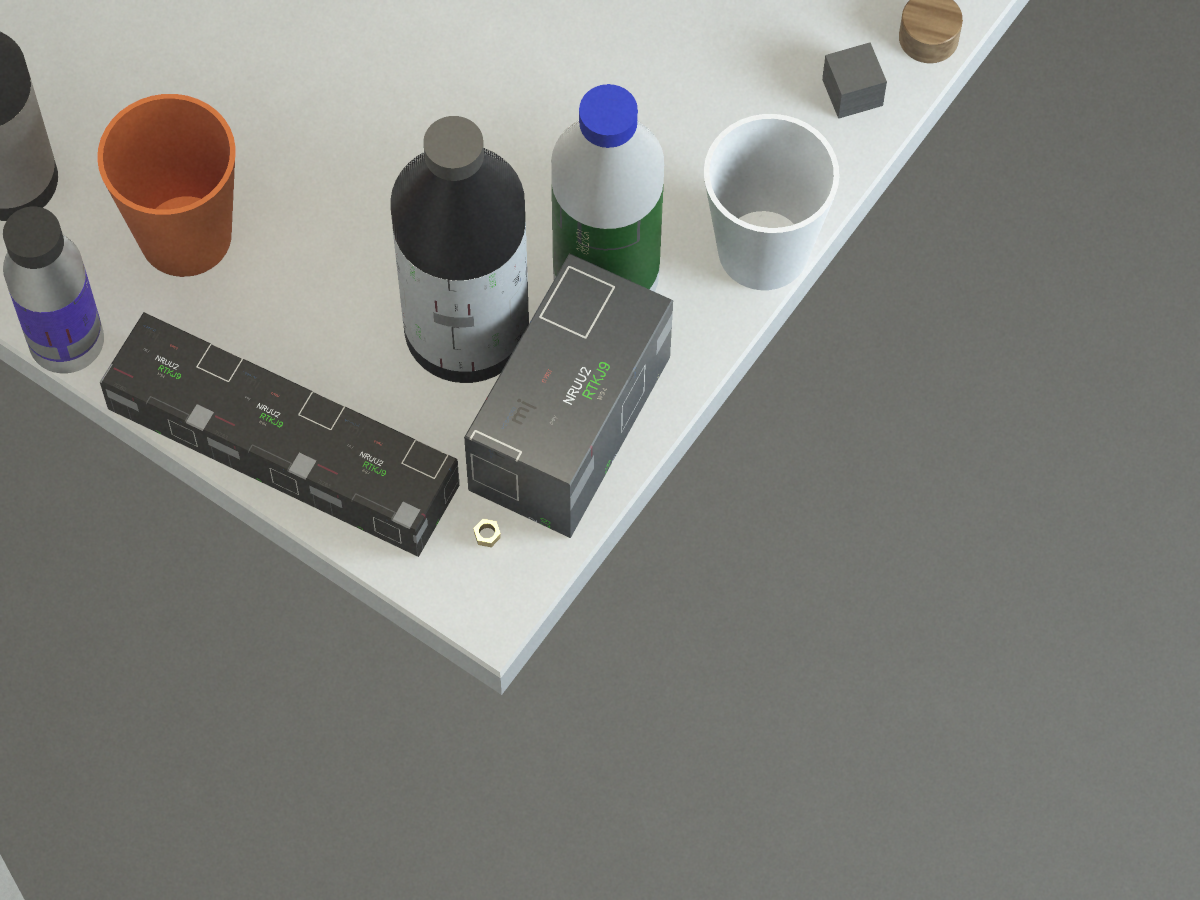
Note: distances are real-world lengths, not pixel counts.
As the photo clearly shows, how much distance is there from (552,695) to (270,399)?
2.658ft

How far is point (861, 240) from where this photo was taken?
273.0 cm

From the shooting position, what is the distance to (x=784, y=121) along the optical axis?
5.948 ft

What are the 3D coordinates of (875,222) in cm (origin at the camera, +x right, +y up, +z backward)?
(22.6, 18.6, -273.7)

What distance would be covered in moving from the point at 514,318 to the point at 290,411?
0.130 metres

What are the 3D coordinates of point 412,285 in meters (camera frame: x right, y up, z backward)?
(-0.099, 0.087, -1.760)

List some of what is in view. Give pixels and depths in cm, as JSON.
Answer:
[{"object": "bottle", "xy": [608, 189], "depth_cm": 173.6}, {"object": "block", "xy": [854, 80], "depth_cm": 189.4}]

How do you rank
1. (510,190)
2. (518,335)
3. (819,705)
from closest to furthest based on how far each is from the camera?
(510,190) < (518,335) < (819,705)

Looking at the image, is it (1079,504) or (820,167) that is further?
(1079,504)

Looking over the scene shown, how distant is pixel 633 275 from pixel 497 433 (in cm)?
13.0

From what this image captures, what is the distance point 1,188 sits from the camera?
1.851m

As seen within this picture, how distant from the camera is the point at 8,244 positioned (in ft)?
5.695

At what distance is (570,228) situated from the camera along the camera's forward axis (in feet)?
5.831

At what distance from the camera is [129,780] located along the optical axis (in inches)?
99.95

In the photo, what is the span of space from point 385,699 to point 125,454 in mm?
295

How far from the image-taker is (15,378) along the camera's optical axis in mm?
2676

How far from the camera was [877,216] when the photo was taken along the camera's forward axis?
274.0 centimetres

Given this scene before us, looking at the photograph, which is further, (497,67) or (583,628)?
(583,628)
